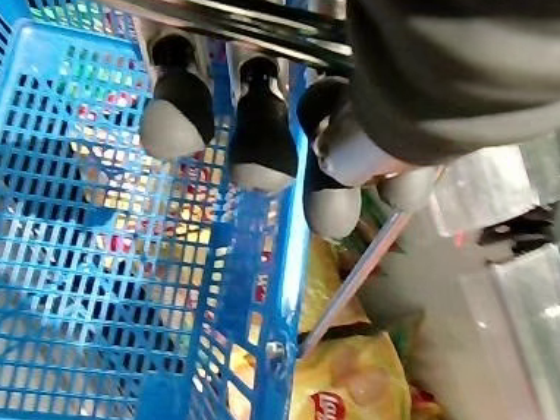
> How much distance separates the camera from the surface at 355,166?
Roughly 10.3 centimeters from the viewpoint.
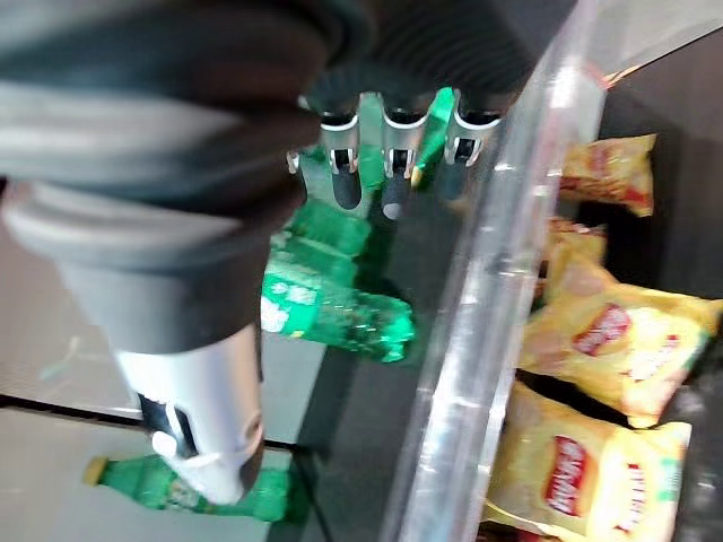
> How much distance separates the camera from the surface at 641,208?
Roughly 57.9 centimeters from the viewpoint.
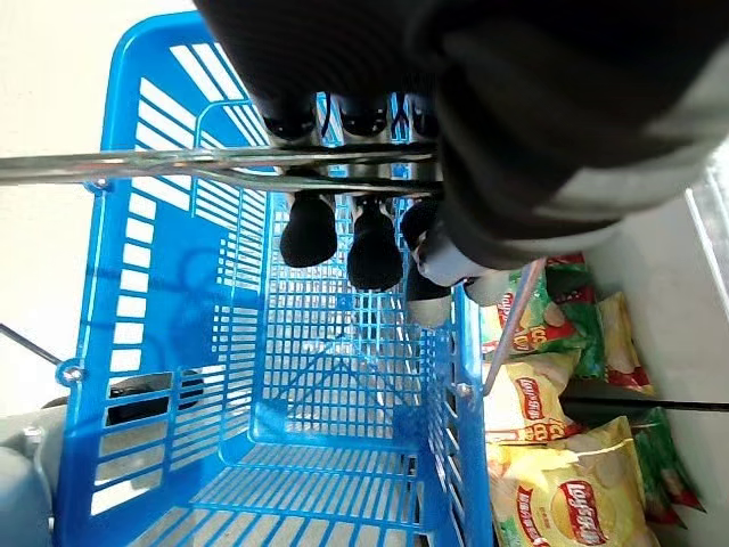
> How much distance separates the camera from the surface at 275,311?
Roughly 45.6 centimeters from the viewpoint.
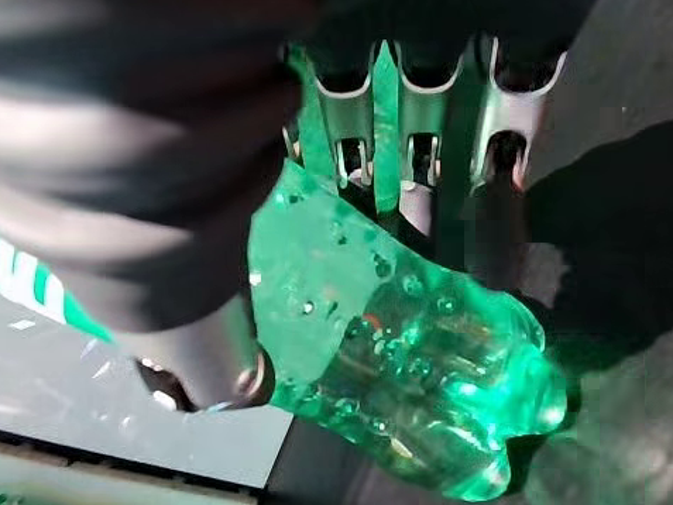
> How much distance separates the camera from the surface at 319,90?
Roughly 13.2 centimeters from the viewpoint.
